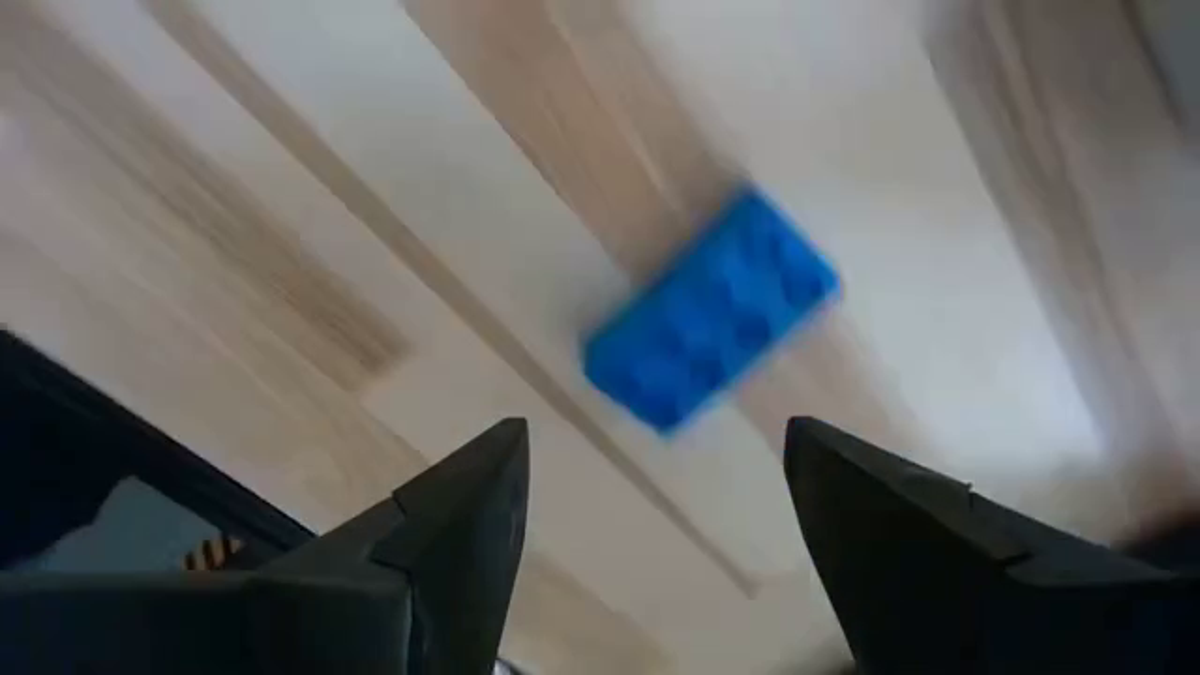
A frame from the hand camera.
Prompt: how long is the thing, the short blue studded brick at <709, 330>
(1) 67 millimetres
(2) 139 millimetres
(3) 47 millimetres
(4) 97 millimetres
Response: 1

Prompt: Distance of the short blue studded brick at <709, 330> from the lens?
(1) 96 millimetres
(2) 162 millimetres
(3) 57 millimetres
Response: 2

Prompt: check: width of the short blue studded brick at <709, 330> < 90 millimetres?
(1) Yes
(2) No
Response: 1

